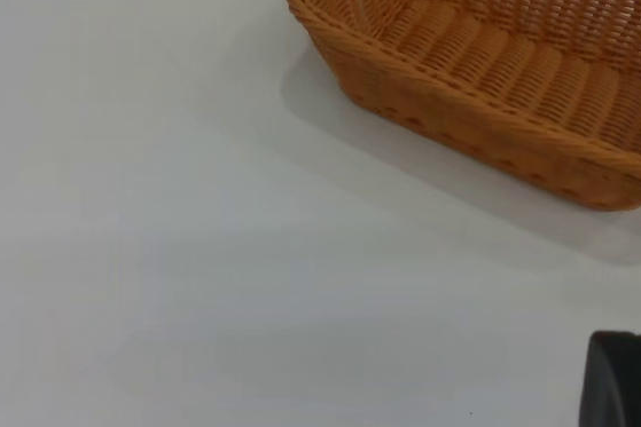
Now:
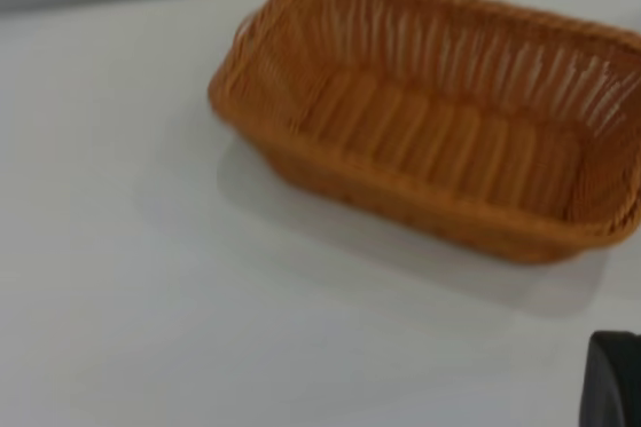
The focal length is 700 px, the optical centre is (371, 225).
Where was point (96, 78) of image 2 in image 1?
out of view
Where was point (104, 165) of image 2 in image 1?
[171, 64]
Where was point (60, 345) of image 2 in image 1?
[110, 229]
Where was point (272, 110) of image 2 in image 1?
[347, 24]
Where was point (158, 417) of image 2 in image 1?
[201, 310]
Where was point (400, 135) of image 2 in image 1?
[475, 67]
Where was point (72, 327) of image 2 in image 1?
[124, 214]
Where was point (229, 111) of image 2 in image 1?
[308, 9]
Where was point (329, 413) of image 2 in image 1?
[374, 329]
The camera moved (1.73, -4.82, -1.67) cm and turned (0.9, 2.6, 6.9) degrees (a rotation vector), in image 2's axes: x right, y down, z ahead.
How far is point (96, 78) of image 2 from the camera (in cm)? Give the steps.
Same point in image 1: out of view, so can't triangulate
Estimated depth: about 61.3 cm
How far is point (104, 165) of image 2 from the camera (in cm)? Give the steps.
Same point in image 1: (171, 64)
Lens distortion: small
Corrected for the turn = (171, 64) rotated by (-0.9, -2.6, -6.9) degrees = (119, 101)
Disparity in y = 101 - 165 = -64 px
Pixels from centre = 101 - 225 = -124 px
Depth = (focal length * move down - pixels from centre * move ahead) / disparity = (700 * (-4.82) - (-124) * (-1.67)) / (-64) = (-3374 - 207.08) / (-64) = -3581.08 / (-64) = 56.0 cm
